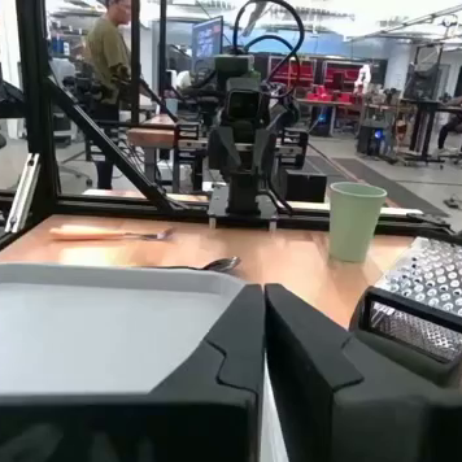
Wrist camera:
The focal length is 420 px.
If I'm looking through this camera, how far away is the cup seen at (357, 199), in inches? Looks like 24.2 inches.
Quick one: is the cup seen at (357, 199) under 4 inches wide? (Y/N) Y.
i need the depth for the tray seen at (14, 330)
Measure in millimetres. Roughly 406 millimetres.
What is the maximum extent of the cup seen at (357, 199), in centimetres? It measures roughly 12.1 centimetres.
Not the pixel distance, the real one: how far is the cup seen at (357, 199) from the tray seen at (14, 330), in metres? Straight line: 0.470 metres.
